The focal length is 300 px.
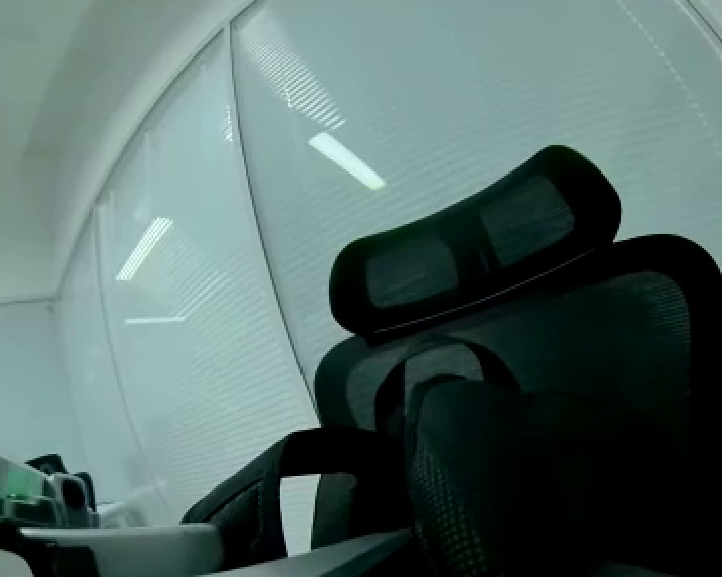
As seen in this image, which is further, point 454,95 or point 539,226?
point 454,95

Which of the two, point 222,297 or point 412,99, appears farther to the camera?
point 222,297

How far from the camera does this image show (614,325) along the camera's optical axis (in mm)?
265

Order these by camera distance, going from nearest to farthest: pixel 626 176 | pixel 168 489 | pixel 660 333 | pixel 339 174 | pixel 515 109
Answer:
pixel 660 333 → pixel 626 176 → pixel 515 109 → pixel 339 174 → pixel 168 489

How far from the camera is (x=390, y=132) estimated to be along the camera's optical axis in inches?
27.54

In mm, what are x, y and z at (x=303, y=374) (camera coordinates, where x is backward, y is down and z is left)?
(-745, 206, 148)

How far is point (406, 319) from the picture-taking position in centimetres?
40.3

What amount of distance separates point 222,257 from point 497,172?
30.01 inches

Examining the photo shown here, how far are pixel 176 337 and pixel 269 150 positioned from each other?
68.4cm

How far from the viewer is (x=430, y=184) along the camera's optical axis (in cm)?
63.9

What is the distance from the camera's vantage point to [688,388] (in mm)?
200

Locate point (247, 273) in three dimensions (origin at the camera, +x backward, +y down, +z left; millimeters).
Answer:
(-864, -49, 313)

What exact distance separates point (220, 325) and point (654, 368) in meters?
1.003

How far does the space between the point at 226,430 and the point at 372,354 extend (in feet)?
2.358

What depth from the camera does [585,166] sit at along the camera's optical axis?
268mm

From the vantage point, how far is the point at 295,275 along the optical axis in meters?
0.783

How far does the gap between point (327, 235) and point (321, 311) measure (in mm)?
179

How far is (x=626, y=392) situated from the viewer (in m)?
0.241

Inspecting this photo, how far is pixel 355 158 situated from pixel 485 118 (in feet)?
0.971

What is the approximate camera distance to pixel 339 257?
17.63 inches

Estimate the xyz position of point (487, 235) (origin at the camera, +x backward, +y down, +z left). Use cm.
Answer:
(-38.2, -7.5, -15.9)

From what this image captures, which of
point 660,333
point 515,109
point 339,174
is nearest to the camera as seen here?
point 660,333

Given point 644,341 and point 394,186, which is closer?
point 644,341
